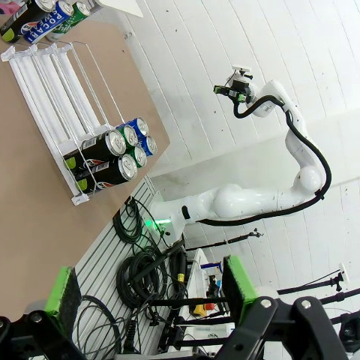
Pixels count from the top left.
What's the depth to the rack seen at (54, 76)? 0.59 m
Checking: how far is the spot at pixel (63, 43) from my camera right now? 0.66 m
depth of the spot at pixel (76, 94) 0.66 m
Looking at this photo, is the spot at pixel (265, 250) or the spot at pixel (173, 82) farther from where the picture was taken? The spot at pixel (265, 250)
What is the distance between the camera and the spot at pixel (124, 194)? 0.77 m
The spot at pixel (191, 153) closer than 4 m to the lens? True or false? True
